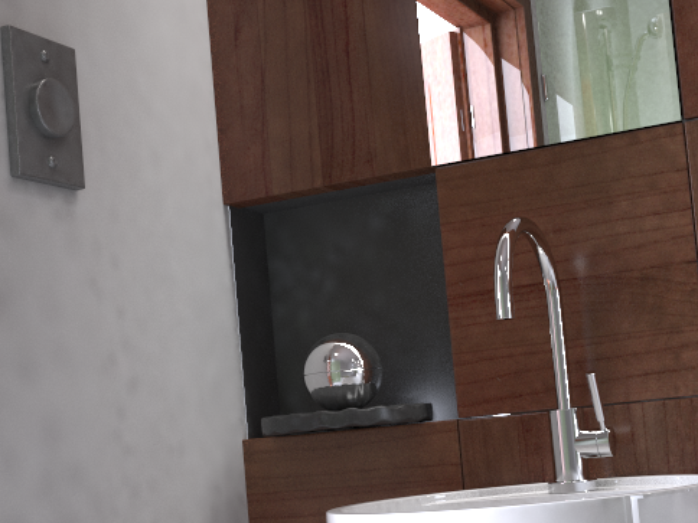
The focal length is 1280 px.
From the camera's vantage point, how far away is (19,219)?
1389 millimetres

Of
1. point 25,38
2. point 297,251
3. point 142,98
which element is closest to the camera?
point 25,38

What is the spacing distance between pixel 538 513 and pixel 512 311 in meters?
0.27

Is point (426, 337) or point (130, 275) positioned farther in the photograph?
point (426, 337)

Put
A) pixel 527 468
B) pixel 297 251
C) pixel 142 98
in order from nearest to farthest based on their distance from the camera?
pixel 527 468 < pixel 142 98 < pixel 297 251

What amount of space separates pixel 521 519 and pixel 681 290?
0.47 m

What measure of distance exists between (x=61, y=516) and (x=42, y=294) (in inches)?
9.4

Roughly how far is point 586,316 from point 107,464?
581 mm

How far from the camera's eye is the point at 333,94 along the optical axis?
5.54 feet

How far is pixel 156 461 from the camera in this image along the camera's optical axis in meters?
1.54

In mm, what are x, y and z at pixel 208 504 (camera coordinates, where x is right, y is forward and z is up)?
(-178, 1617, -309)

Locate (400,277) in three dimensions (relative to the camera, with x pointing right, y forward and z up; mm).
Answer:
(70, 1751, -22)

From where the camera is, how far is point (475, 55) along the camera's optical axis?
1.60m

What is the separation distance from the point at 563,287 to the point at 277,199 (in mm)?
434

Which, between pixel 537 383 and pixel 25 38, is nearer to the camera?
pixel 25 38

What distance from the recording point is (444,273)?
62.9 inches

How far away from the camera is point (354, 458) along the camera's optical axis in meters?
1.63

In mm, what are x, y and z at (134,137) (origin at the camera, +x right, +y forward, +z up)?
(-261, 1598, 150)

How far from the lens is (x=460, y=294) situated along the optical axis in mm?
1582

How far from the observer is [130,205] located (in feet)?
5.15

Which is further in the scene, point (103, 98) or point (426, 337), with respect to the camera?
point (426, 337)

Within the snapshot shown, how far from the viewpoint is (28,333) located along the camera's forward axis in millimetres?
1373

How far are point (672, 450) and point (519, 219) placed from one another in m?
0.33
